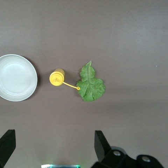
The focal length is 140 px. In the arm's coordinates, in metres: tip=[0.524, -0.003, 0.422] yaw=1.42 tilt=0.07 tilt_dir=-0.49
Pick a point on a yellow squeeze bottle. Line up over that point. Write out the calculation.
Yellow squeeze bottle: pixel (56, 77)
Spot straight below the gripper: (64, 80)
Error right in the image ≈ -0.020 m
Error up in the image ≈ 0.033 m
Image right, in the arm's axes = (cos(yaw), sin(yaw)) = (cos(1.42), sin(1.42)) = (0.150, 0.989)
Image up, in the arm's axes = (-sin(yaw), cos(yaw)) = (-0.989, 0.150)
Move = error right × image right + error up × image up = -0.020 × (0.150, 0.989) + 0.033 × (-0.989, 0.150) = (-0.036, -0.015) m
New position = tip + move = (0.524, -0.003) + (-0.036, -0.015) = (0.488, -0.018) m
Length of the move = √((-0.036)² + (-0.015)²) = 0.039 m
Lined up already (within 0.02 m)? 0.039 ≥ 0.02, so no
